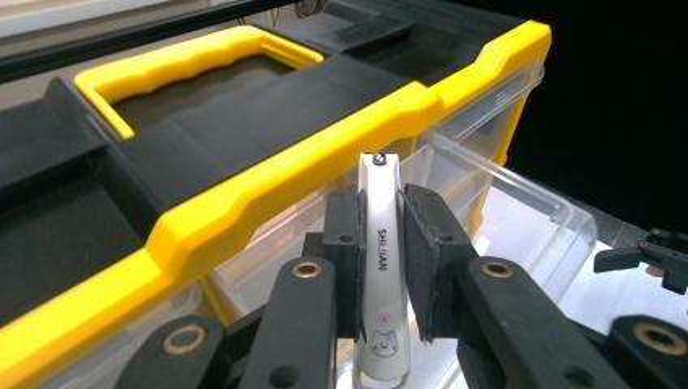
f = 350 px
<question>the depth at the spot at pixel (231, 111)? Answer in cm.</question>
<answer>14.9 centimeters.</answer>
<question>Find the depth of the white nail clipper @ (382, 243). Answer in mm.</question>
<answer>91 millimeters.</answer>
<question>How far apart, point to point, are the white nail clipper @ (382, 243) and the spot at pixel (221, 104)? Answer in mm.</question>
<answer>103 millimeters.</answer>
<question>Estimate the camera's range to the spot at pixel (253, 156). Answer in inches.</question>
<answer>5.0 inches.</answer>
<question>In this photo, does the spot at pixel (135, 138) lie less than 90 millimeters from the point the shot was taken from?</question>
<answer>Nope.</answer>
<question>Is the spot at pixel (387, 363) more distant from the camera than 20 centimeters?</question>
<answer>Nope.</answer>
